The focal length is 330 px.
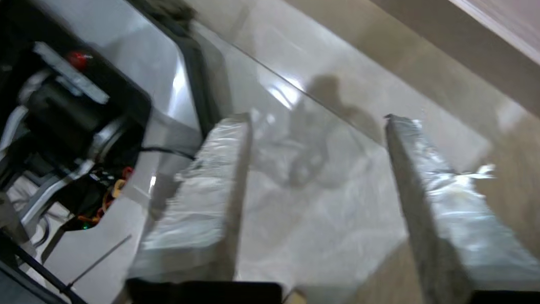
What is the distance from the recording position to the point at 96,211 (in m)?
0.645

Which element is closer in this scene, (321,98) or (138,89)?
(138,89)

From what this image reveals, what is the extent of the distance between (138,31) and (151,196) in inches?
10.63

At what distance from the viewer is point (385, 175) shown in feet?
2.383

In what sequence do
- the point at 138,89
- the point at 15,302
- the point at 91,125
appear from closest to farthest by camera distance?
1. the point at 15,302
2. the point at 138,89
3. the point at 91,125

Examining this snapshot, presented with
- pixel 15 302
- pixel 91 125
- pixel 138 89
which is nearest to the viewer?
pixel 15 302

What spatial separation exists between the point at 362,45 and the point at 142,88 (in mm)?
419

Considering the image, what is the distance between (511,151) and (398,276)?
0.342m

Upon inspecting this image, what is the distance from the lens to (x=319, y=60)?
2.218 feet

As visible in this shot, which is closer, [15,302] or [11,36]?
[15,302]

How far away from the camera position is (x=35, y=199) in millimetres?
648

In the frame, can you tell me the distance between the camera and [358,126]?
702mm

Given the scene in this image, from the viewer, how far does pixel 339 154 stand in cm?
73.2

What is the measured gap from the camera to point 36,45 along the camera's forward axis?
20.65 inches

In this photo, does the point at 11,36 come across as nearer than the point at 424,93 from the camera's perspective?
Yes

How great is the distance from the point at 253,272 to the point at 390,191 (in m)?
0.428

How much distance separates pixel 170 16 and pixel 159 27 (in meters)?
0.091

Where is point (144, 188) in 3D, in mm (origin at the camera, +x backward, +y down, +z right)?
(-579, 62, -213)

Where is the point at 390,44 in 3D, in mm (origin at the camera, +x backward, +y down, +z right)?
(-636, -212, 240)

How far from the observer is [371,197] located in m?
0.749

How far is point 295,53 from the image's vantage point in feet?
2.236

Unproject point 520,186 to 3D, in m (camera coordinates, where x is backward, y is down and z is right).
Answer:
(-0.521, 0.058, 0.418)

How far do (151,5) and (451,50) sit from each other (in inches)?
21.43
